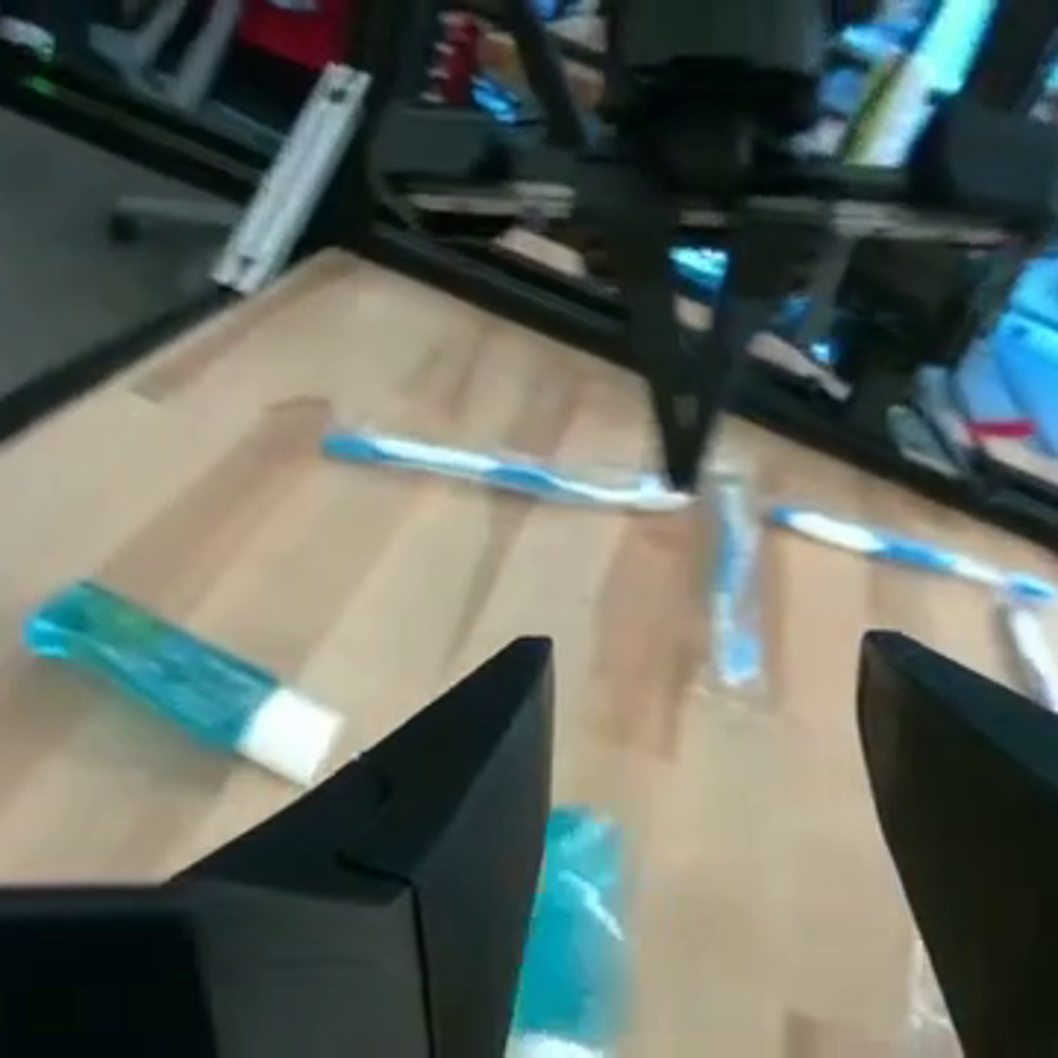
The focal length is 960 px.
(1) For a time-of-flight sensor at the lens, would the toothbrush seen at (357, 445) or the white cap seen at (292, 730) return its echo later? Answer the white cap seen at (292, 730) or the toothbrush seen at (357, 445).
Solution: The toothbrush.
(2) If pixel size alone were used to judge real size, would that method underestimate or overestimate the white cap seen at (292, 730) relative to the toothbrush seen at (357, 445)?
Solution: Overestimate.
